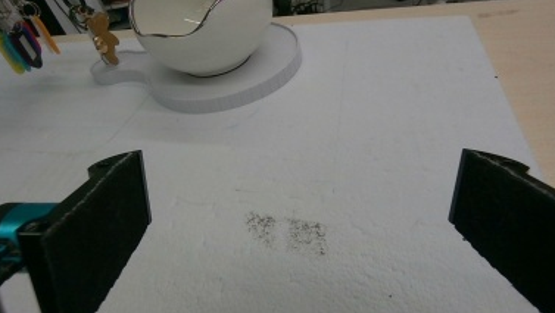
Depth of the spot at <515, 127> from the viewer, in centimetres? Approximately 22.7 cm.
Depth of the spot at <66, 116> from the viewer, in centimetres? Approximately 33.0 cm.
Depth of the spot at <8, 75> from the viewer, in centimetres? Approximately 43.9 cm.
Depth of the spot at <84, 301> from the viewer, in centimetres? Approximately 6.3 cm.
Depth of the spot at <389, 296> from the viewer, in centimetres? Approximately 16.0 cm.
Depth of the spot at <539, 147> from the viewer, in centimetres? Approximately 22.4 cm.
